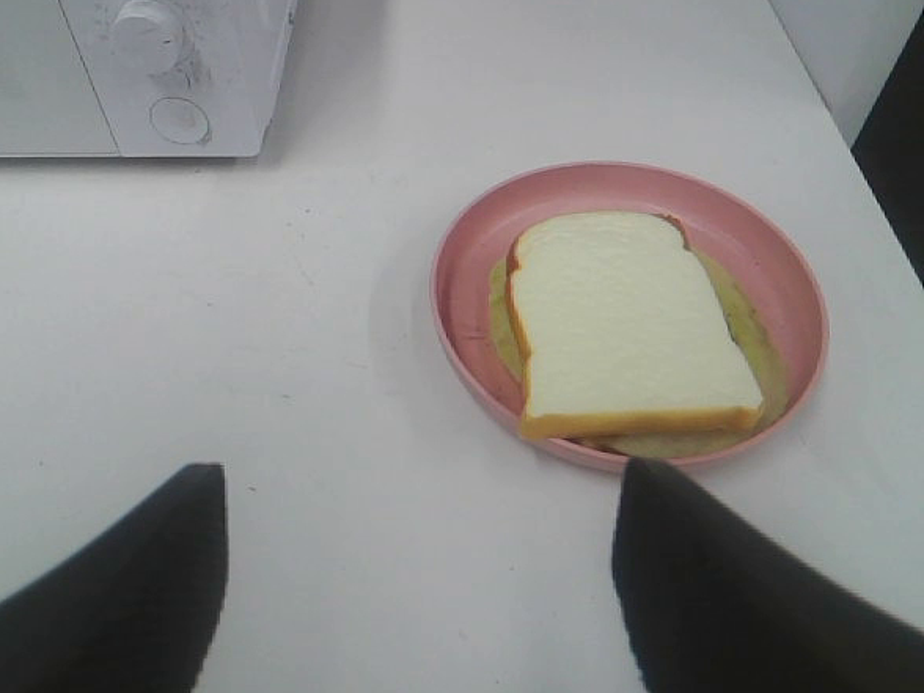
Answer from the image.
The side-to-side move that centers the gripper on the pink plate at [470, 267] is 36 mm to the right.
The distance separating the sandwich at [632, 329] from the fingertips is 277 mm.
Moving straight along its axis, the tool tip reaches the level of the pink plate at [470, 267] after 334 mm.
